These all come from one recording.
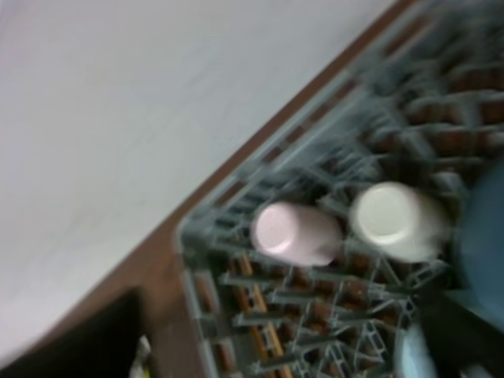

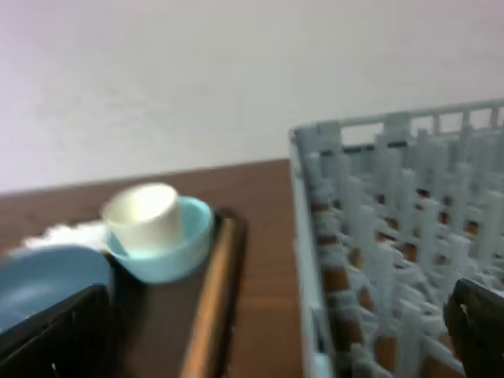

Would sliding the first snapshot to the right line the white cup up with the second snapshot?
no

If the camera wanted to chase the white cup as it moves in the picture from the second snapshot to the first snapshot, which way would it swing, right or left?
right

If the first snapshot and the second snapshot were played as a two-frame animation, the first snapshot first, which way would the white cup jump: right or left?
left

